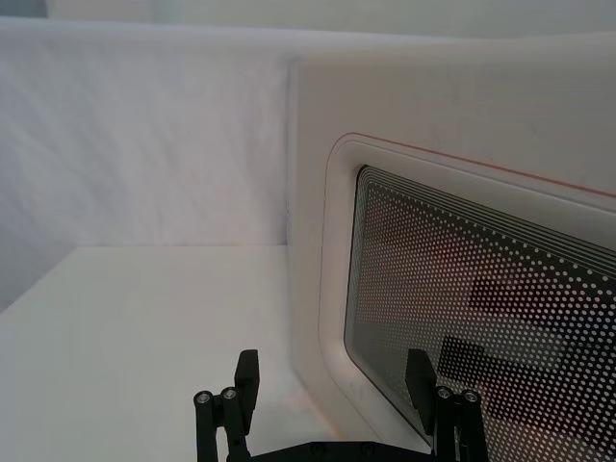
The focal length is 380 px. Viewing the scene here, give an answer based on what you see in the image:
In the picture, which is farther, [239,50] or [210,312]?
[239,50]

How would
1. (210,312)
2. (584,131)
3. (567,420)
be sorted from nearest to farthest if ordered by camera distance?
(584,131), (567,420), (210,312)

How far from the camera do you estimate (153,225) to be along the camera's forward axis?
544 millimetres

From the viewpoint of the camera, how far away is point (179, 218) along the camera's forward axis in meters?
0.544

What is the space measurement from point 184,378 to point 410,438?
0.208m

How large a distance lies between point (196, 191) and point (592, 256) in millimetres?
486

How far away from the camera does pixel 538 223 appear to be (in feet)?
0.409

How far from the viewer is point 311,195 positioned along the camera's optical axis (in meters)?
0.243

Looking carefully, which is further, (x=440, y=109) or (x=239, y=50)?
(x=239, y=50)

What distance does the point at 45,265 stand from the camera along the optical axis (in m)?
0.542

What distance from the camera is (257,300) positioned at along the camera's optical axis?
442 millimetres

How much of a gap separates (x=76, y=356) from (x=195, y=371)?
11.1 cm

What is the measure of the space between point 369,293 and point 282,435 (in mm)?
146

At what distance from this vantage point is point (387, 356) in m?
0.216

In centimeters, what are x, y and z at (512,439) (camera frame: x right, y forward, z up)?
(8.1, 15.2, -8.4)

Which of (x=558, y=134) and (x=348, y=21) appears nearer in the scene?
(x=558, y=134)

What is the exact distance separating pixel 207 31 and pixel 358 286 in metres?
0.381

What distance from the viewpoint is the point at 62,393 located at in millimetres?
307

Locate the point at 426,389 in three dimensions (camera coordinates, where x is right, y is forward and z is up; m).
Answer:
(0.048, 0.159, -0.066)

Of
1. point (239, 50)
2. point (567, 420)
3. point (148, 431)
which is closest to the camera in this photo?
point (567, 420)

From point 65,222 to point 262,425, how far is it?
0.415m

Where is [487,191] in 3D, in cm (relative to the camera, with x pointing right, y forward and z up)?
(6.3, 13.6, 1.4)

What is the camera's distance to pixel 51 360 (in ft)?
1.108
